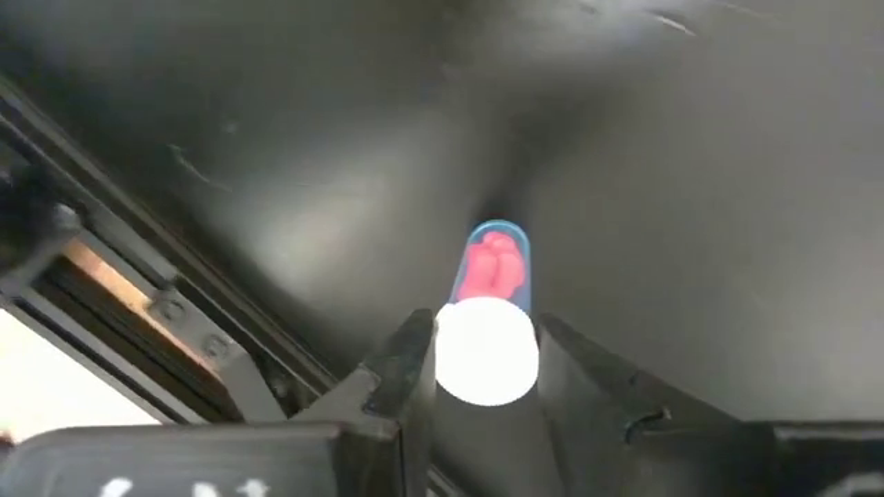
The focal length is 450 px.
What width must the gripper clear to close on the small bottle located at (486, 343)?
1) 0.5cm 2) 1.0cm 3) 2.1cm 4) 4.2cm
3) 2.1cm
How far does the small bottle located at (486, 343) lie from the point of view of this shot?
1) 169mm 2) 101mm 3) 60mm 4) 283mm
2) 101mm
